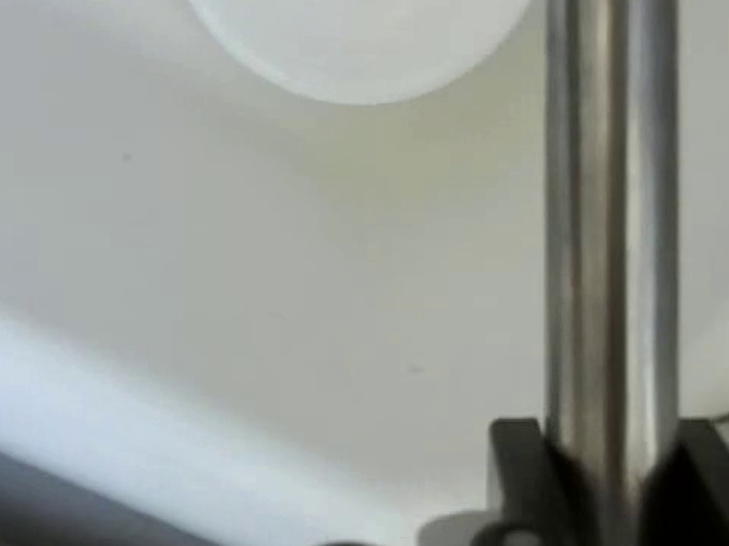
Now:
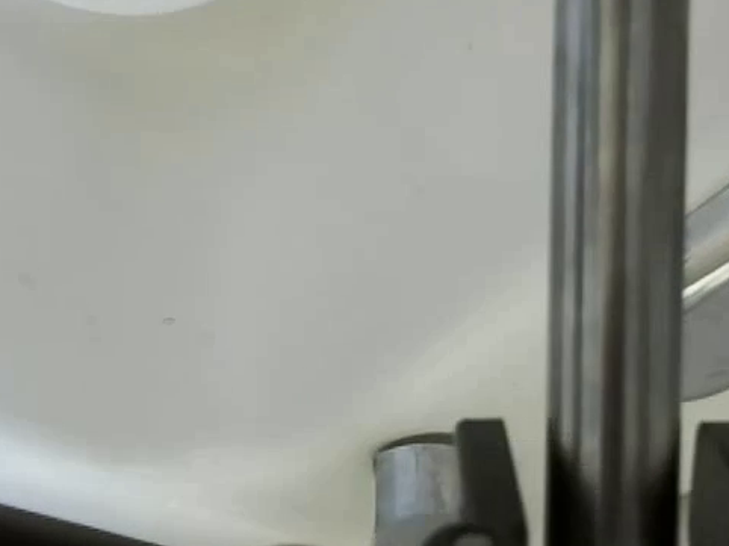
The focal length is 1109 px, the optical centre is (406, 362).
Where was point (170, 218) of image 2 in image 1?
[404, 284]
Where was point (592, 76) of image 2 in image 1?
moved
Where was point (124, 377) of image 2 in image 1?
[380, 412]
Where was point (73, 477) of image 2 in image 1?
[335, 506]
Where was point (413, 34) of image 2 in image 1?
hidden
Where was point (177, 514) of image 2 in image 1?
out of view
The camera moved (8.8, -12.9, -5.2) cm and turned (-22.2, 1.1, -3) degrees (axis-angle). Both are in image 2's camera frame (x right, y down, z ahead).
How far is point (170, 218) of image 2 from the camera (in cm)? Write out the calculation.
Same point in image 1: (404, 284)
Lens distortion: small
Corrected for the turn = (404, 284) rotated by (22.2, -1.1, 3) degrees = (398, -185)
Parallax in y = -185 - 218 = -403 px
Pixels from centre = -185 - 362 = -547 px
Depth = (focal length * move down - pixels from centre * move ahead) / parallax = (1109 * (-12.9) - (-547) * (-5.2)) / (-403) = (-14306.1 - 2844.4) / (-403) = -17150.5 / (-403) = 42.6 cm
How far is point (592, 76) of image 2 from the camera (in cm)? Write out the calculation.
Same point in image 1: it moved, so can't triangulate
Depth by eye: about 16.0 cm
